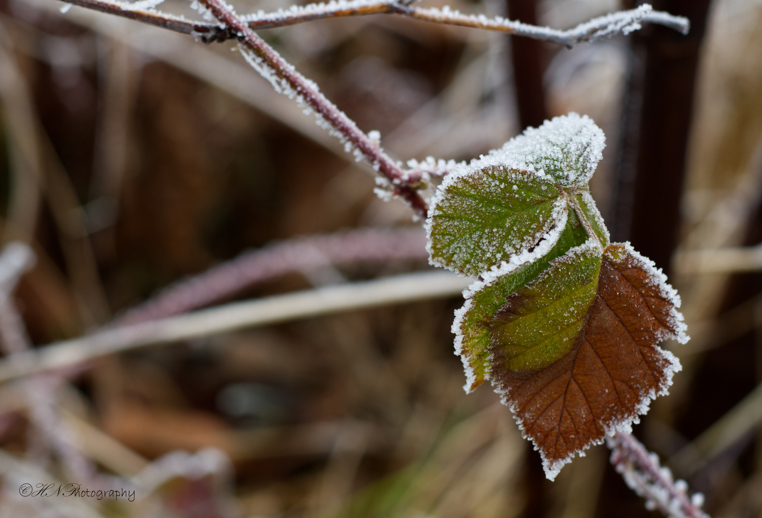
### depth of the point at 561,257
Answer in cm. Spell it out.
Fifteen centimetres.

### What's the length of the vector from the green leaf at 497,298 to the frost-covered leaf at 577,346? Answer in cm. Spell it out.
Two centimetres.

### dist the point at 561,257 to the point at 570,311? Answer in cm. Spell it out.
One centimetre.

### how far away is the green leaf at 497,298 from the camera in this shot
Answer in cm. Spell it out.
Fifteen centimetres.

